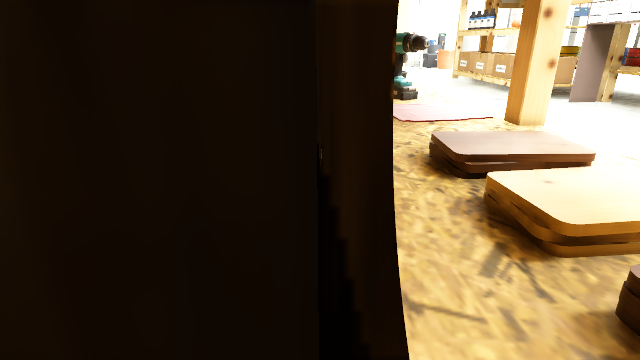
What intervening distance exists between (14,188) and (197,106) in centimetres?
5.0

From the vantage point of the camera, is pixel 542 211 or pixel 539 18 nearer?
pixel 542 211

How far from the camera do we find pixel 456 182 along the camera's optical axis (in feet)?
1.840

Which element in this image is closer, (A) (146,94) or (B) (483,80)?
(A) (146,94)

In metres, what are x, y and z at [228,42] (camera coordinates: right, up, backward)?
(-0.020, 0.031, -0.083)

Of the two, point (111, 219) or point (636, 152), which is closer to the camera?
point (111, 219)

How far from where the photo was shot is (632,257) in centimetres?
36.7

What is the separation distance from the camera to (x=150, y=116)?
0.087 m

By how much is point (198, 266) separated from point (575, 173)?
0.528m

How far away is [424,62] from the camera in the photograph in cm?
574.9

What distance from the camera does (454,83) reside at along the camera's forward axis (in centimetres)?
370.0

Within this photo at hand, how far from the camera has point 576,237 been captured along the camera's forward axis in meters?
0.369

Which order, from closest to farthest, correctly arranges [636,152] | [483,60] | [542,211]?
[542,211] < [636,152] < [483,60]

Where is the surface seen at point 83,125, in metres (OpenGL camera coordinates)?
(-0.055, 0.013, -0.087)

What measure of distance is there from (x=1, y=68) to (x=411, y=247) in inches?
14.19

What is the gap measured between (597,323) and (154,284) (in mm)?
324

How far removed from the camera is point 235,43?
8.3cm

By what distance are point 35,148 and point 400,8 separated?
215.3 cm

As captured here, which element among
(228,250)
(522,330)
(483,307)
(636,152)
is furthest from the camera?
(636,152)

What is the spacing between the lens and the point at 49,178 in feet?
0.298

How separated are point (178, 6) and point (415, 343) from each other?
0.856 ft

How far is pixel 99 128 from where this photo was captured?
8.7cm

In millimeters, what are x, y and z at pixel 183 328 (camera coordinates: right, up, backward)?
(-40, -44, -109)
